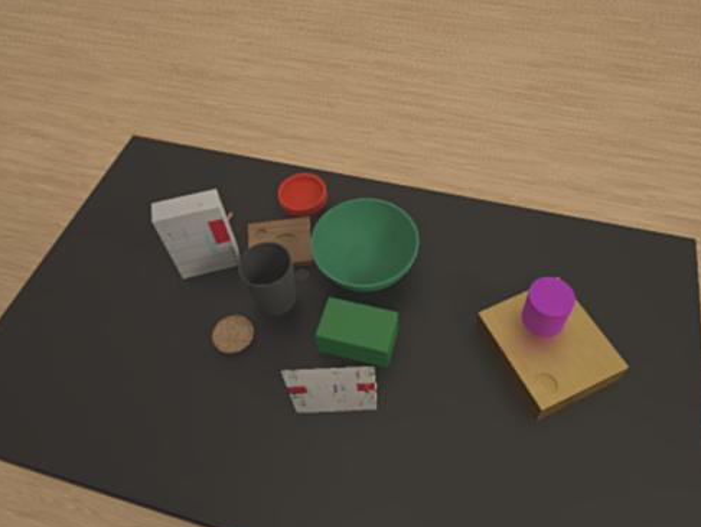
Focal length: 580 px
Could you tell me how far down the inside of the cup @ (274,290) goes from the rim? 0.07 m.
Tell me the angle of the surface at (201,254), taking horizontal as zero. 90 deg.
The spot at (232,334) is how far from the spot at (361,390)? 0.20 m.
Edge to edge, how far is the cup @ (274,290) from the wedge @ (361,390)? 0.10 m.
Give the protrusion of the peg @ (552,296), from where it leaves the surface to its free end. 0.05 m.
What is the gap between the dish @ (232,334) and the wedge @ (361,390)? 0.09 m.
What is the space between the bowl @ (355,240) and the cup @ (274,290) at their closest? 0.03 m.
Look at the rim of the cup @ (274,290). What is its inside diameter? 0.06 m.
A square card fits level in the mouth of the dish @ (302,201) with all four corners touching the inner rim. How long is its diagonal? 0.06 m.
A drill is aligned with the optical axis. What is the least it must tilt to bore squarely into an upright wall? 57 deg.
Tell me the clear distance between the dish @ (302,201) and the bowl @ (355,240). 0.06 m.
